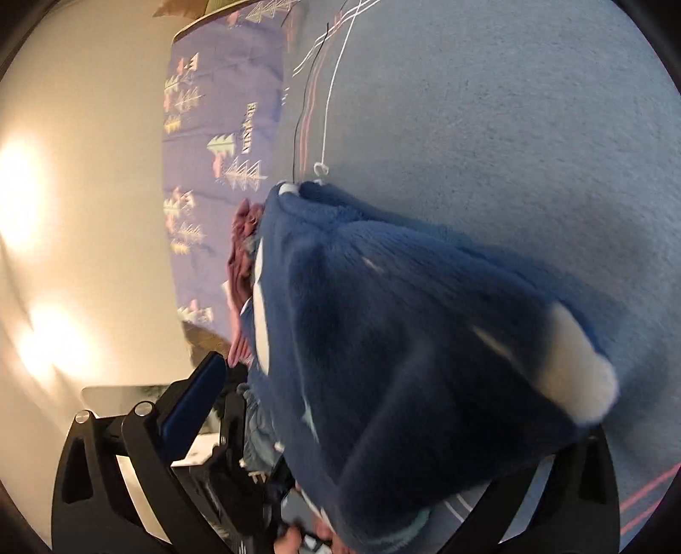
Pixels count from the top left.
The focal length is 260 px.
Operator: Depth to the surface at 528,204, please.
Robot: ~64mm
Operator: What's the range from the camera to the surface at 170,256?
Robot: ~1219mm
Operator: What depth does the camera see the surface at 184,361 at?
Robot: ~1655mm
Operator: please estimate depth for the surface at 181,78
Robot: ~715mm
